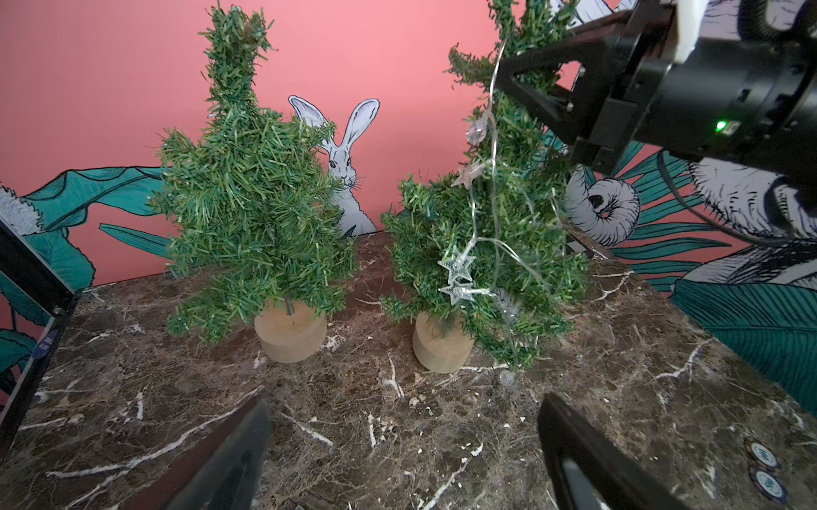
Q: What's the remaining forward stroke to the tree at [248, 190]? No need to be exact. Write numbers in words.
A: Nineteen centimetres
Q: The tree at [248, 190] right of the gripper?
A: No
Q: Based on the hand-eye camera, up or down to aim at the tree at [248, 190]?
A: Up
